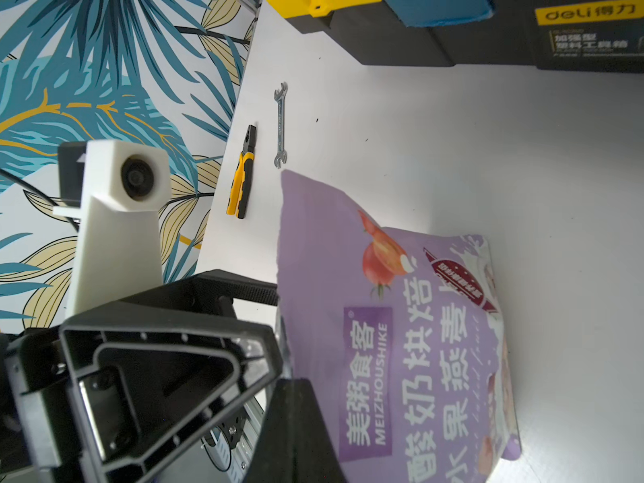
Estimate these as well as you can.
* **distance from camera to the surface at 108,462 (m):** 0.090
* **less depth (the surface at 175,295 vs the surface at 63,283):** surface at 175,295
* **front-most of the surface at 504,95, the surface at 15,29:** surface at 504,95
* **sensor-to-surface at 287,150 distance (m):** 0.467
* **estimated 3D distance, the surface at 287,150 to the surface at 15,29 (m):** 0.488
* **real distance the surface at 108,462 to the surface at 63,283 (m):** 0.665
* **measured distance the surface at 504,95 to the surface at 406,158 (m):** 0.096
* **estimated depth of the surface at 406,158 (m):** 0.321
